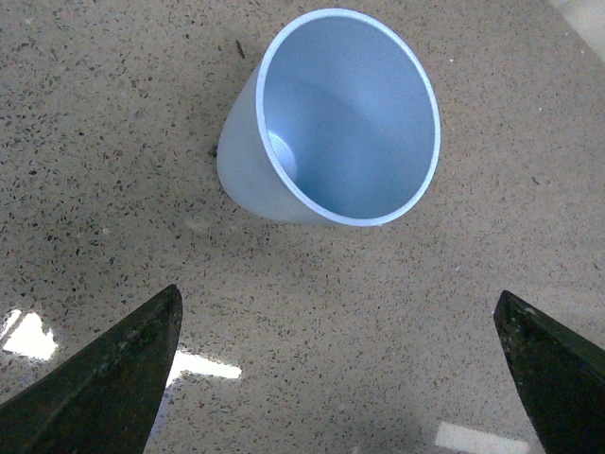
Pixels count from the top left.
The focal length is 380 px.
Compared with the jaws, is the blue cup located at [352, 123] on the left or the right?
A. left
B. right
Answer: B
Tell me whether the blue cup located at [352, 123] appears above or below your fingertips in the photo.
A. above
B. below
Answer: A
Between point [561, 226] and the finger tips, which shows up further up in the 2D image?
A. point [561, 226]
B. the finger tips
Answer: A
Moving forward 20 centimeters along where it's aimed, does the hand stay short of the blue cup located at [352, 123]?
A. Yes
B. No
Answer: B
